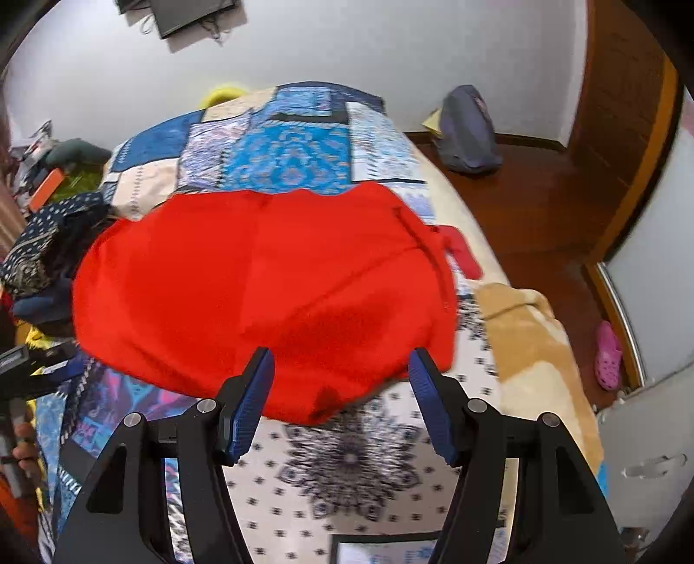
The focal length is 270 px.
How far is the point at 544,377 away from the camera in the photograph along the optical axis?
6.62 inches

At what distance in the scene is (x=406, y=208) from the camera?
0.989 feet

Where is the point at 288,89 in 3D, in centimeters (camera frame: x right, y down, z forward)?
(-12.3, -48.4, 51.9)

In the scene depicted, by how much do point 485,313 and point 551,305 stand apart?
773 mm

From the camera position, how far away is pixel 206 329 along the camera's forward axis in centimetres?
20.8

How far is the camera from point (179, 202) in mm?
301

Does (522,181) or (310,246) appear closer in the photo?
(310,246)

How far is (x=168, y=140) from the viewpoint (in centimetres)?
49.0

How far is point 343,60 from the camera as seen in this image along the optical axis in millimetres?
936

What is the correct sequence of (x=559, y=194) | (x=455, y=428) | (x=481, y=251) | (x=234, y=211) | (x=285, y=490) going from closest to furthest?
1. (x=455, y=428)
2. (x=285, y=490)
3. (x=234, y=211)
4. (x=481, y=251)
5. (x=559, y=194)

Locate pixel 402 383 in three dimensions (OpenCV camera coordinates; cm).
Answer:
(5.1, 7.8, 20.0)

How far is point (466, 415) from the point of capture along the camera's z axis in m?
0.068

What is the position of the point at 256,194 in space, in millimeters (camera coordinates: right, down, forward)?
(-102, -115, 311)

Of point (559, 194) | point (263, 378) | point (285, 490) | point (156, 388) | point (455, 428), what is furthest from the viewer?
point (559, 194)

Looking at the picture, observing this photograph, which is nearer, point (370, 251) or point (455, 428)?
point (455, 428)

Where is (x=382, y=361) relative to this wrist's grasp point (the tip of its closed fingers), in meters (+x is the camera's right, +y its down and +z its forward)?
(0.030, 0.017, 0.054)

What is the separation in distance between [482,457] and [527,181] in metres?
1.536

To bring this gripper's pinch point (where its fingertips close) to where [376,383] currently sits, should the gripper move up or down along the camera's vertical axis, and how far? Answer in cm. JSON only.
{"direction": "down", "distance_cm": 3.4}

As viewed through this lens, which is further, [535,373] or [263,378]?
[535,373]

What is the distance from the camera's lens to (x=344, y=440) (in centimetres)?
18.2

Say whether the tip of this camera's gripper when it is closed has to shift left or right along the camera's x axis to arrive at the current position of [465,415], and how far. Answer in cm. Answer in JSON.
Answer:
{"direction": "right", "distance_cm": 3.8}

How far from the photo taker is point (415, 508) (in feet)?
0.451

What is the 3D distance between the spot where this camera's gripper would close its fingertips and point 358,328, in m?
0.065

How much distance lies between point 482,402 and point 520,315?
206 mm

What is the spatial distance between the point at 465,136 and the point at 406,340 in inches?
48.90

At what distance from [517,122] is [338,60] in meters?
1.132

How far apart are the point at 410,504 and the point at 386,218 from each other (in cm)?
26.4
